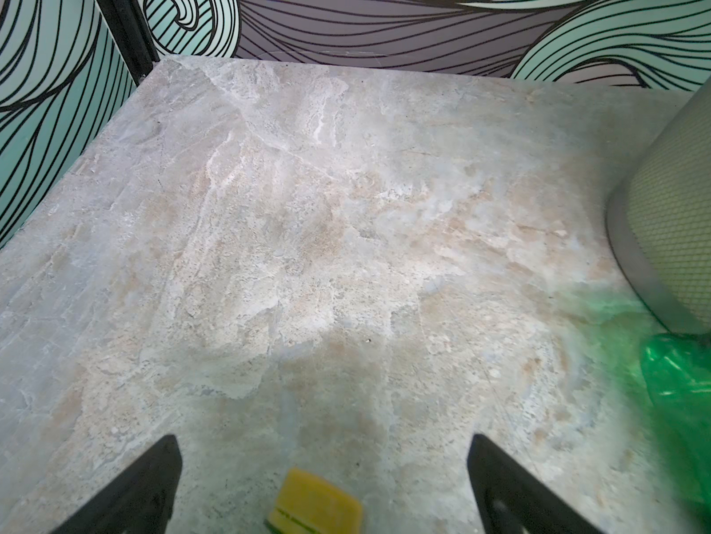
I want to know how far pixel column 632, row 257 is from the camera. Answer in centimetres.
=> The camera sees pixel column 632, row 257 at a depth of 21.3cm.
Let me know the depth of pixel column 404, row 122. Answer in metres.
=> The z-distance from the camera to pixel column 404, row 122 is 0.296m.
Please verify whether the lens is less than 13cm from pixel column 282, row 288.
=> no
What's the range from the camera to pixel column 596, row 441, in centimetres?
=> Pixel column 596, row 441 has a depth from the camera of 15.8cm.
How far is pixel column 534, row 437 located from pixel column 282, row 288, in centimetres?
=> The distance separating pixel column 534, row 437 and pixel column 282, row 288 is roughly 15.2cm.
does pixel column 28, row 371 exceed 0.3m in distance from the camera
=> no
